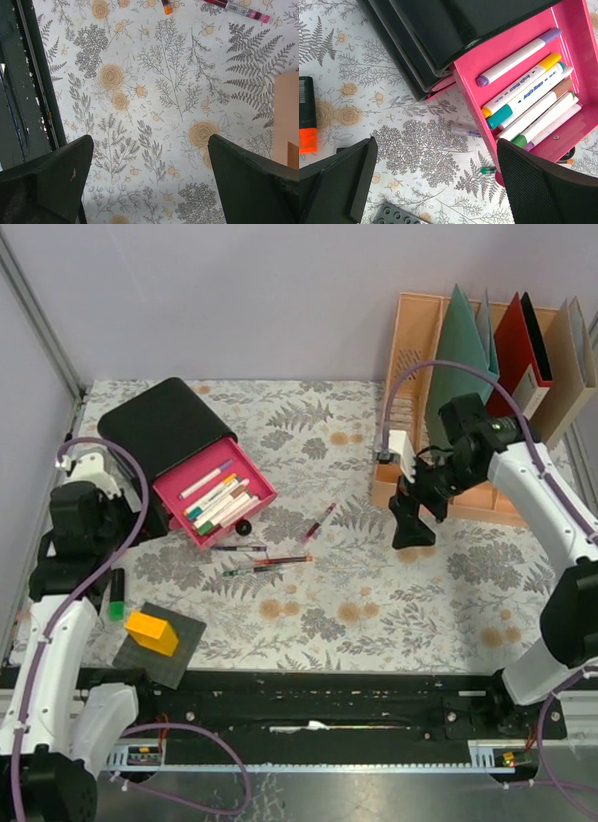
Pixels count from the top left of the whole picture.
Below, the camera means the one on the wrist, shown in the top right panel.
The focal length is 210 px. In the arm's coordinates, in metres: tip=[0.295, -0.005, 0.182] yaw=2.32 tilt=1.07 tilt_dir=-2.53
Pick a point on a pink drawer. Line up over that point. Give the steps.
Pink drawer: pixel (587, 50)
Where the gripper would land: (410, 146)
Error right in the picture: about 0.186 m
Error up in the picture: about 0.108 m
Picture right, in the arm's axes = (cos(yaw), sin(yaw)) = (cos(2.32), sin(2.32)) = (-0.681, 0.732)
Picture up, in the arm's axes = (-sin(yaw), cos(yaw)) = (-0.732, -0.681)
Move = error right * picture right + error up * picture up = 0.186 * (-0.681, 0.732) + 0.108 * (-0.732, -0.681) = (-0.206, 0.063) m
Target = tip + move = (0.295, -0.005) + (-0.206, 0.063) = (0.089, 0.058) m
Distance to move = sqrt((-0.206)^2 + 0.063^2) = 0.215 m
Already lined up (within 0.02 m)? 0.215 >= 0.02, so no
